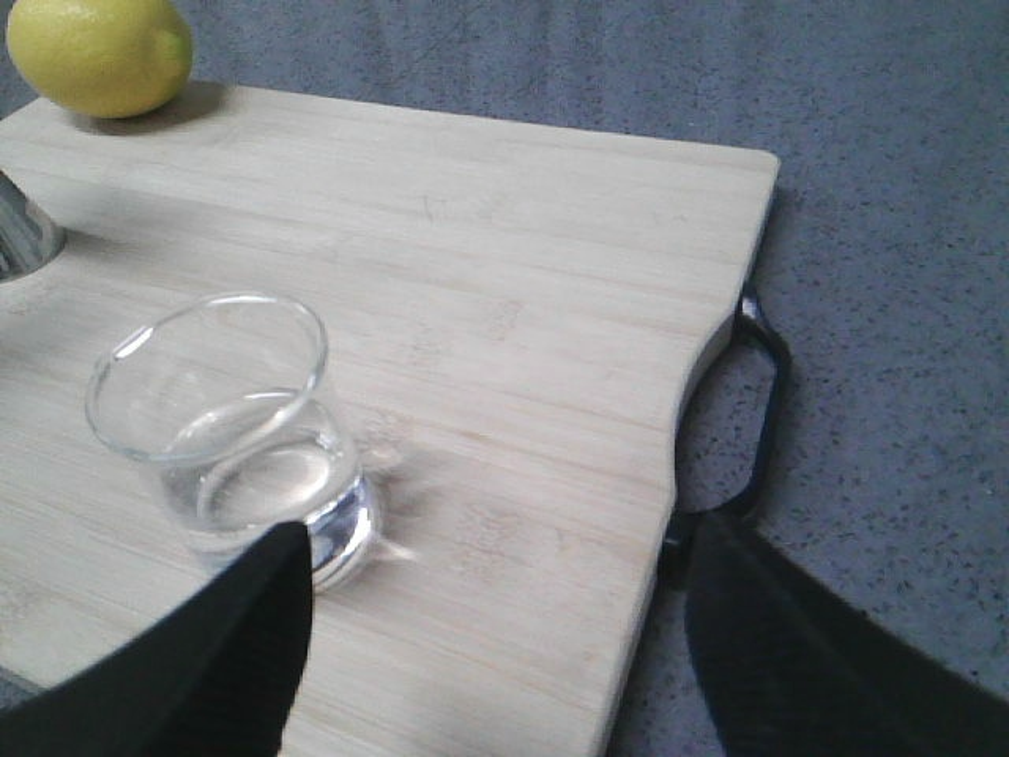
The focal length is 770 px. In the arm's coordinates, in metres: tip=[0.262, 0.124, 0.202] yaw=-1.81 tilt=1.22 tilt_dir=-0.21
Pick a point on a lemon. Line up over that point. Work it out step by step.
Lemon: at (111, 59)
Where the gripper would land: (548, 745)
Offset right in the picture ~ -0.170 m
Offset up in the picture ~ 0.283 m
Picture right, in the arm's axes = (cos(yaw), sin(yaw)) = (cos(-1.81), sin(-1.81)) = (-0.237, -0.972)
Picture up, in the arm's axes = (-sin(yaw), cos(yaw)) = (0.972, -0.237)
Move = offset right * picture right + offset up * picture up = -0.170 * (-0.237, -0.972) + 0.283 * (0.972, -0.237) = (0.315, 0.098) m
Goal = tip + move = (0.262, 0.124) + (0.315, 0.098) = (0.577, 0.222) m
Length of the move = sqrt(0.315**2 + 0.098**2) = 0.330 m
Lined up before moving (within 0.02 m)? 0.330 >= 0.02, so no
